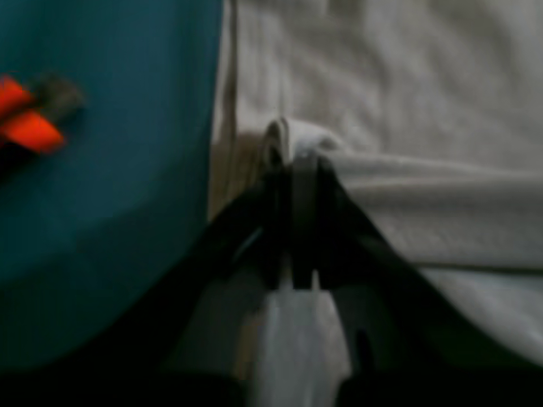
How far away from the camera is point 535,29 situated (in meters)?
0.13

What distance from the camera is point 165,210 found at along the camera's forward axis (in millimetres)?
129

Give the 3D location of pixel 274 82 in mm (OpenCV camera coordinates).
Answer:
(1, -53, 137)

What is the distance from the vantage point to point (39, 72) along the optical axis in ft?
0.48

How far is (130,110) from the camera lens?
5.45 inches

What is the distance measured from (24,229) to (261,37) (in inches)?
5.09

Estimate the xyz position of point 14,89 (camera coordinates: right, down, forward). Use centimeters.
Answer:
(-10.2, -4.6, 13.2)

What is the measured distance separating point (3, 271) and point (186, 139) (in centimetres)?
9.0

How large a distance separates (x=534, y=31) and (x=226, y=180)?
0.511 ft

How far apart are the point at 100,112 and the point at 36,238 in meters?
0.06

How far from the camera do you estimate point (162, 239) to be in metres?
0.13

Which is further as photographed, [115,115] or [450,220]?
[115,115]

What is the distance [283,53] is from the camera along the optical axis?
5.52 inches

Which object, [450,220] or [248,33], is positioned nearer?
[450,220]

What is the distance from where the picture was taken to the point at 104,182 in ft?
0.44

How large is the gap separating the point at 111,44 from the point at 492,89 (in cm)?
17.2

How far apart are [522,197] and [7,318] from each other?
0.21 m

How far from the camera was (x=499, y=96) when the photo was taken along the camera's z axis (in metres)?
0.13

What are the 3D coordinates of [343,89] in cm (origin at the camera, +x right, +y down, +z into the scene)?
(3.2, -5.1, 13.5)

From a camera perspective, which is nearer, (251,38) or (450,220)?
(450,220)

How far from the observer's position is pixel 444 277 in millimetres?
112
